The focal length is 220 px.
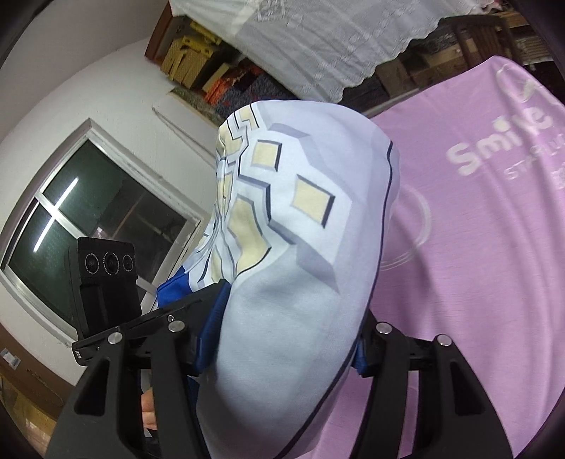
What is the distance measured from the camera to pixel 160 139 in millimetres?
1173

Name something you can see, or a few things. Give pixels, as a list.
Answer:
- purple blanket [477, 247]

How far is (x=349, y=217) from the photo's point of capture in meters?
0.078

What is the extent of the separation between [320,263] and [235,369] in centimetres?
5.0

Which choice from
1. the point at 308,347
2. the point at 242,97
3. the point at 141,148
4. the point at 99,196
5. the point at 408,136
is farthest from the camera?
the point at 242,97

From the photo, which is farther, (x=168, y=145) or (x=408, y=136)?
(x=168, y=145)

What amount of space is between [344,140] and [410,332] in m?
0.189

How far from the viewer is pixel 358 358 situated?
2.58 inches

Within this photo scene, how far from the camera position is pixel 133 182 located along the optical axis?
1123 mm

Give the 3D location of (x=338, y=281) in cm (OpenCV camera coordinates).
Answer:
(2.0, 1.7, 7.2)

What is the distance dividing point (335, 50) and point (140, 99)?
50.55 inches

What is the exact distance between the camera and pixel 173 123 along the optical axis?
1189 millimetres

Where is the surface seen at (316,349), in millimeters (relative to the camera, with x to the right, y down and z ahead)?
(13, 40, 66)

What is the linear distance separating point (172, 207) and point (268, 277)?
4.615ft

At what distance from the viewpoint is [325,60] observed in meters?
0.763

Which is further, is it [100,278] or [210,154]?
[210,154]

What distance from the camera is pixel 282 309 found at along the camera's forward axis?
72 mm

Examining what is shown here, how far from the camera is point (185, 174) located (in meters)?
1.273
